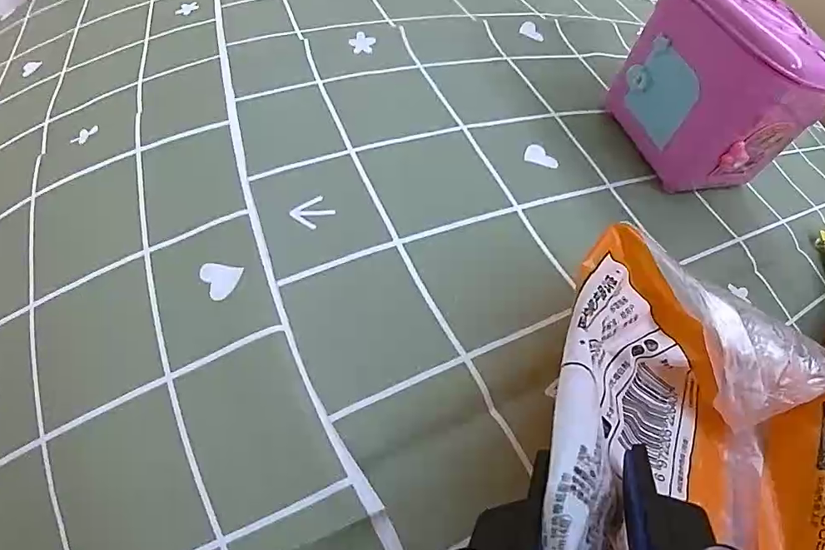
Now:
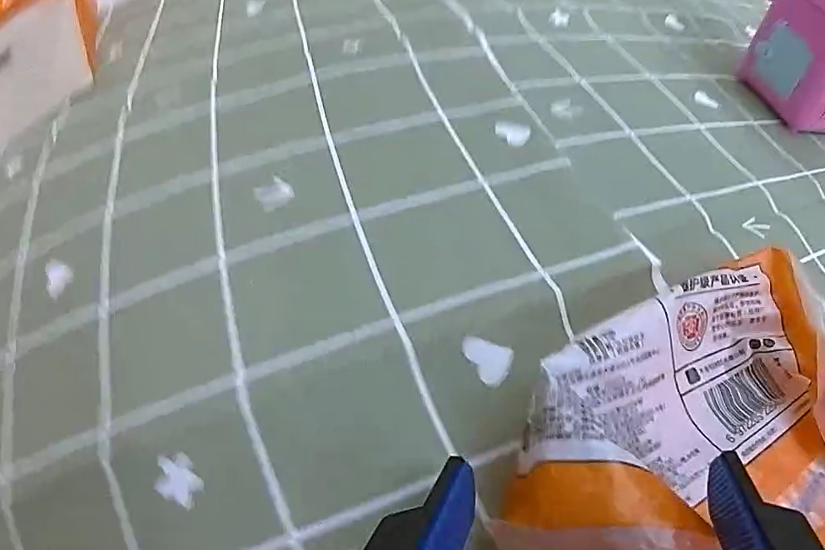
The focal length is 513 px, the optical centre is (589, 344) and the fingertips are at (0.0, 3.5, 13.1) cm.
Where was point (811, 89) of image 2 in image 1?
[697, 136]
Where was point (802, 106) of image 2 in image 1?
[682, 159]
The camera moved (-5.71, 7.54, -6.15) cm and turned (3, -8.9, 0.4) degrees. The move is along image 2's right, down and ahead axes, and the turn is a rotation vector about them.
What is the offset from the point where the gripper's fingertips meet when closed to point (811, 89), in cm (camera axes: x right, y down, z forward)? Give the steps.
Same point in image 1: (697, 136)
Lens distortion: too large to triangulate
Depth by eye ≈ 26.3 cm
Right of the camera ≈ 13.5 cm
Down from the camera ≈ -15.5 cm
Offset = (right, down, depth) - fingertips = (13.5, -15.5, 26.3) - (0.0, 3.5, 13.1) = (13.5, -19.0, 13.2) cm
Would closing now pinch that exact spot? no
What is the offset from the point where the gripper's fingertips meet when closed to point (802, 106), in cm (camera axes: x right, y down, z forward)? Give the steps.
Same point in image 1: (682, 159)
Lens distortion: too large to triangulate
Depth by eye ≈ 27.4 cm
Right of the camera ≈ 13.2 cm
Down from the camera ≈ -14.8 cm
Offset = (right, down, depth) - fingertips = (13.2, -14.8, 27.4) - (0.0, 3.5, 13.1) = (13.2, -18.3, 14.3) cm
Would closing now pinch that exact spot? no
